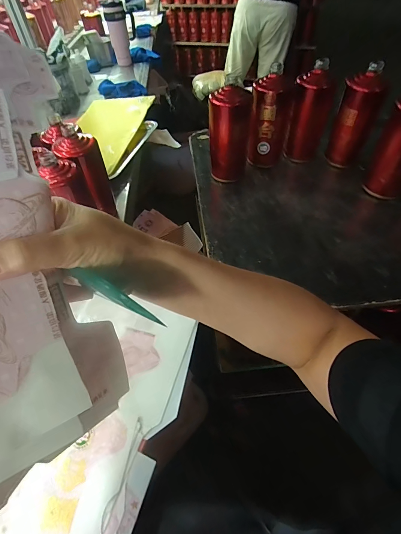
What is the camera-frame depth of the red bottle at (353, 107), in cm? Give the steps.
Edge pixels: (373, 61), (343, 167)
Real size parallel to the image plane ≈ 24.3 cm
Size in the image = √((373 - 343)² + (167 - 61)²) = 110 px
Focal length ≈ 290 px
Distance = focal length × real size / size in the image = 290 × 24.3 / 110 = 64.1 cm
